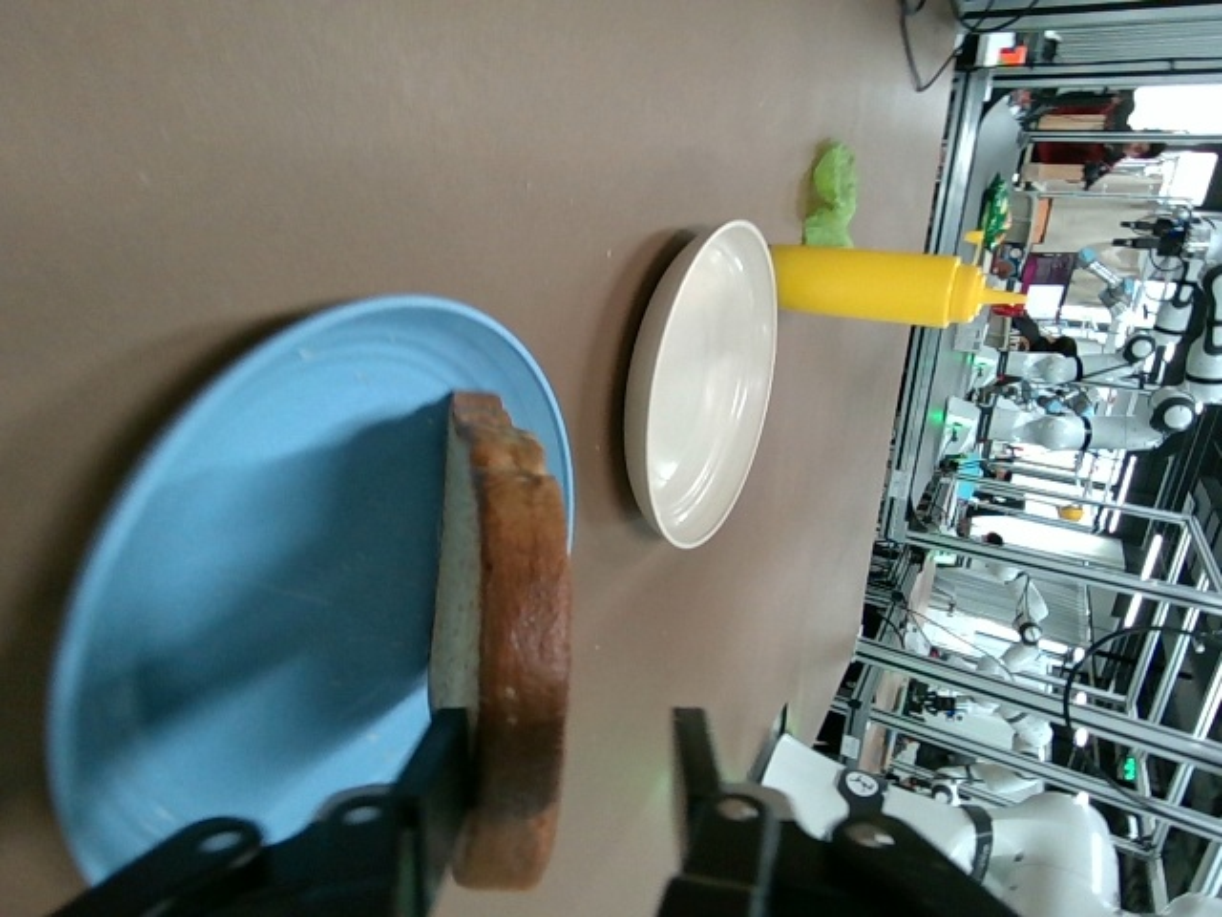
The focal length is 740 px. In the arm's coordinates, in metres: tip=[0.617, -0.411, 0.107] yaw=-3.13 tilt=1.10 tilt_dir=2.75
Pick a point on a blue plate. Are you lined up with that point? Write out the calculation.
Blue plate: pixel (243, 648)
Going straight down, the gripper lands at: (273, 619)
Error right in the picture ≈ -0.011 m
Error up in the picture ≈ -0.003 m
Picture right, in the arm's axes = (cos(yaw), sin(yaw)) = (cos(-3.13), sin(-3.13)) = (-1.000, -0.012)
Picture up, in the arm's axes = (-sin(yaw), cos(yaw)) = (0.012, -1.000)
Move = error right · picture right + error up · picture up = -0.011 · (-1.000, -0.012) + (-0.003) · (0.012, -1.000) = (0.011, 0.003) m
New position = tip + move = (0.617, -0.411) + (0.011, 0.003) = (0.628, -0.408) m
Distance to move = √(0.011² + 0.003²) = 0.011 m
Lined up (within 0.02 m)? 0.011 < 0.02, so yes
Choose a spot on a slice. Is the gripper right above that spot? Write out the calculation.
Slice: pixel (499, 663)
Going straight down, the gripper lands at: (273, 619)
Error right in the picture ≈ -0.013 m (as if seen from straight overhead; perspective puts the point's pixel right of the landing spot)
Error up in the picture ≈ 0.029 m (as if seen from straight overhead; perspective puts the point's pixel below the landing spot)
Picture right, in the arm's axes = (cos(yaw), sin(yaw)) = (cos(-3.13), sin(-3.13)) = (-1.000, -0.012)
Picture up, in the arm's axes = (-sin(yaw), cos(yaw)) = (0.012, -1.000)
Move = error right · picture right + error up · picture up = -0.013 · (-1.000, -0.012) + 0.029 · (0.012, -1.000) = (0.013, -0.029) m
New position = tip + move = (0.617, -0.411) + (0.013, -0.029) = (0.630, -0.440) m
Distance to move = √(0.013² + (-0.029)²) = 0.032 m
Lined up (within 0.02 m)? 0.032 ≥ 0.02, so no
